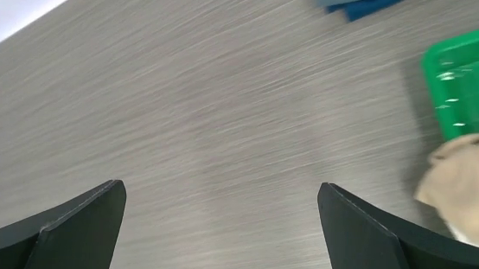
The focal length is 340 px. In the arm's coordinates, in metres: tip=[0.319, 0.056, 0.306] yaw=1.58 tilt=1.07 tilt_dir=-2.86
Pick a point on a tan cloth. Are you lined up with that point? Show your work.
Tan cloth: pixel (461, 183)
Spot straight below the gripper: (331, 192)
Offset right in the picture ≈ 0.119 m
Offset up in the picture ≈ 0.007 m
Picture right, in the arm's axes = (cos(yaw), sin(yaw)) = (cos(1.58), sin(1.58)) = (-0.009, 1.000)
Picture up, in the arm's axes = (-sin(yaw), cos(yaw)) = (-1.000, -0.009)
Move = offset right · picture right + offset up · picture up = 0.119 · (-0.009, 1.000) + 0.007 · (-1.000, -0.009) = (-0.008, 0.119) m
Goal = tip + move = (0.319, 0.056) + (-0.008, 0.119) = (0.311, 0.175) m
Length of the move = √((-0.008)² + 0.119²) = 0.119 m
Lined up (within 0.02 m)? 0.119 ≥ 0.02, so no
